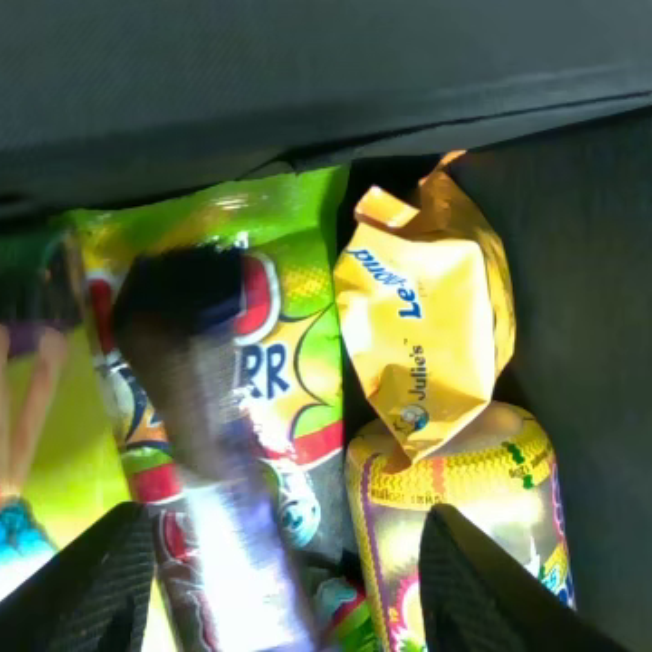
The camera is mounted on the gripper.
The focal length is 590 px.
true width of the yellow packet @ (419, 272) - 43 millimeters
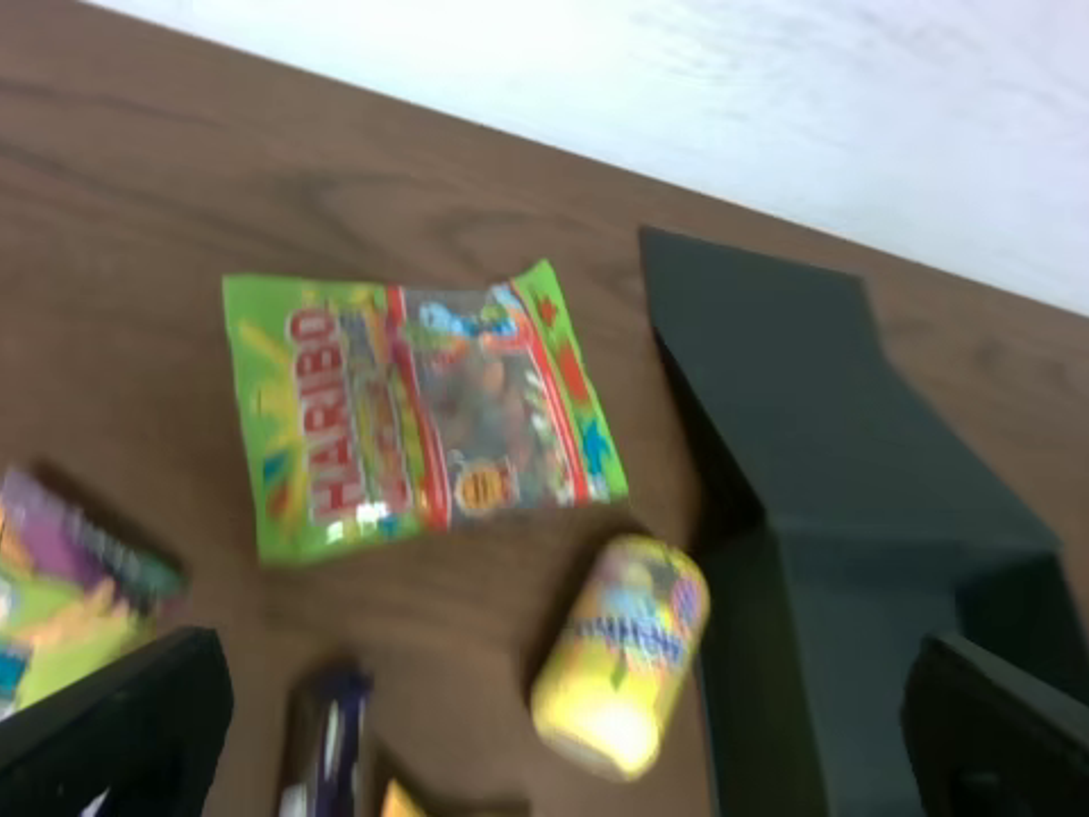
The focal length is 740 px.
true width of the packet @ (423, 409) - 177 millimeters
